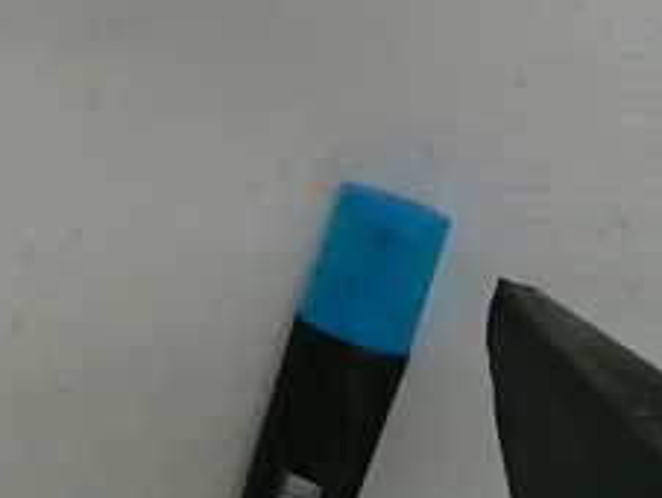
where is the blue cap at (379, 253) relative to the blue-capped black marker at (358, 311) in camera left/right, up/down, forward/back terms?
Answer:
Right by 0.4 centimeters, up by 1.3 centimeters and back by 0.0 centimeters
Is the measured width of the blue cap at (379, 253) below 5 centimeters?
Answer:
Yes
